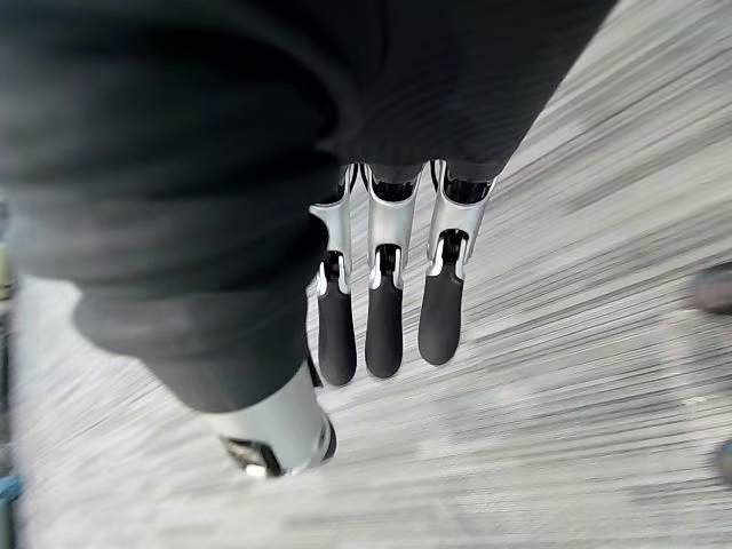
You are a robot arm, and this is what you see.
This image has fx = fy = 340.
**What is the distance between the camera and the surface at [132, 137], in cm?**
4.1 cm

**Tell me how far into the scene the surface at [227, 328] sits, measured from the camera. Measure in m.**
0.060 m

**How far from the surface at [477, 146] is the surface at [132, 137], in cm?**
7.9 cm

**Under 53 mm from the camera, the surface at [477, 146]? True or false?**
false

